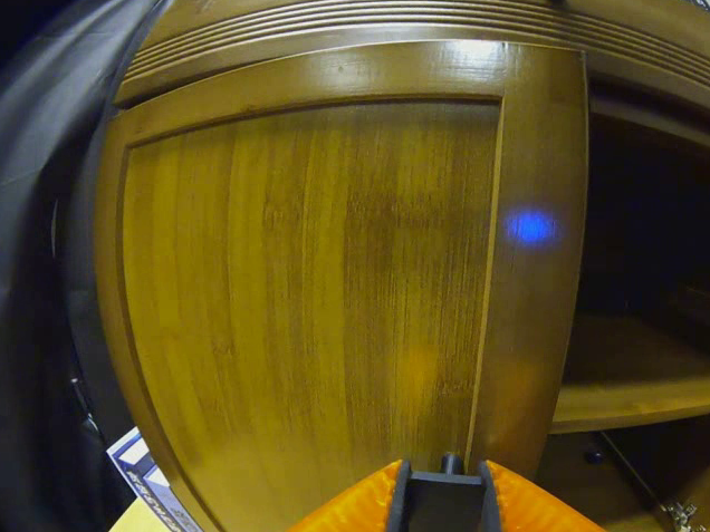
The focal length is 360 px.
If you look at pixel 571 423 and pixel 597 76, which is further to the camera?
pixel 571 423

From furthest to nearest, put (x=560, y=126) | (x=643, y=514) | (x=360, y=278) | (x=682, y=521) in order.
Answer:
(x=643, y=514) → (x=682, y=521) → (x=360, y=278) → (x=560, y=126)

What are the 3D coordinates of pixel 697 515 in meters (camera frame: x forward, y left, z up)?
(0.151, -0.353, -0.312)

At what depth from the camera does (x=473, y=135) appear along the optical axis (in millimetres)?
121

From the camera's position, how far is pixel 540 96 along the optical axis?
107 mm

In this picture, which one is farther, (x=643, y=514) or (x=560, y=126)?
(x=643, y=514)

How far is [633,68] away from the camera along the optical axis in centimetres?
11.3

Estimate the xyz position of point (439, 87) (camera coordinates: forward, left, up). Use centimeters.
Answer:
(11.9, -2.7, 7.9)

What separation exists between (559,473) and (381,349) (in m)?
0.469

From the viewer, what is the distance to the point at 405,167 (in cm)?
13.1

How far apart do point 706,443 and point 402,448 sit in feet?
1.202

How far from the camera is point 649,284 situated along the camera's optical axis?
1.162ft

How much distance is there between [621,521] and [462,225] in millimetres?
482

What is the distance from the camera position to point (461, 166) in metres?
0.125

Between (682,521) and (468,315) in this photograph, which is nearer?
(468,315)

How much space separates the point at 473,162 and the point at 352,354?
0.335 ft

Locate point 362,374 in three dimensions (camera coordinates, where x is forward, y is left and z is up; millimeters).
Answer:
(151, -2, -54)

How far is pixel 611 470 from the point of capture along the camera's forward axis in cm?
34.3

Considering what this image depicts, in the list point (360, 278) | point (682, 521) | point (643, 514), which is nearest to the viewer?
point (360, 278)

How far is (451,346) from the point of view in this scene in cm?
13.6

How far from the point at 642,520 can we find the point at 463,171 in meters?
0.514

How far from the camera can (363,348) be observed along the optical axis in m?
0.149

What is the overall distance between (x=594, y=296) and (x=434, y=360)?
15.41 inches
